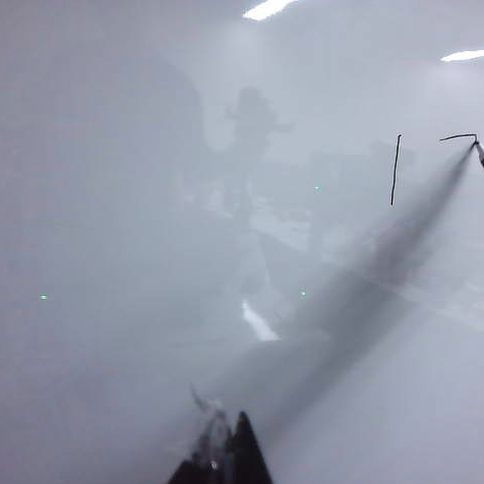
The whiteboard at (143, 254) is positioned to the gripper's left.
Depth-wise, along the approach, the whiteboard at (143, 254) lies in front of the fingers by 26.8cm.
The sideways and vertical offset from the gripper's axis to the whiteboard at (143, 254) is 10.2cm left and 11.5cm down.
